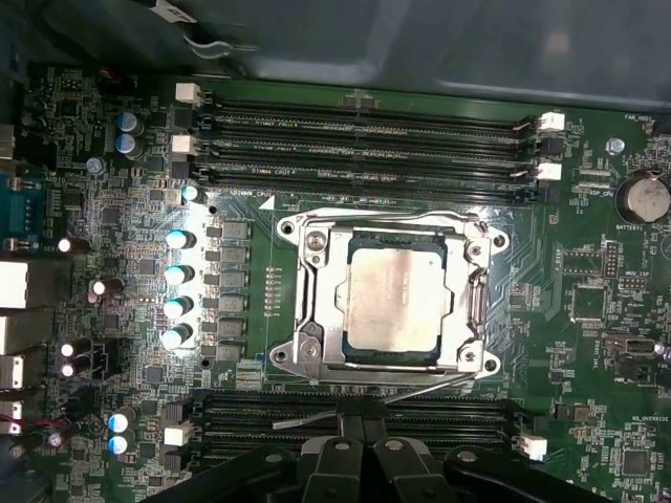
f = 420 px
What is the distance between the camera and the motherboard socket at (316, 246), in inches? Roughly is fine. Return JSON. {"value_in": 7}
Say the depth of the cpu at (398, 304). In inches, please. Roughly is fine. Return JSON. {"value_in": 7}
Need depth of the surface at (398, 262) from the camera. In inches, please. Roughly is fine. Return JSON. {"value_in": 7}
At what distance from the camera does the surface at (88, 437) appear, in inches? Roughly is fine. Return JSON. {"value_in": 7}
how far the surface at (88, 437) from the surface at (398, 262)
In inches, please. Roughly is fine. Return JSON. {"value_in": 6}
Say the depth of the surface at (225, 186). In inches, please. Roughly is fine. Return JSON. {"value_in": 7}
what depth is the surface at (168, 329) at
In inches, please. Roughly is fine. Return JSON. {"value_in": 7}
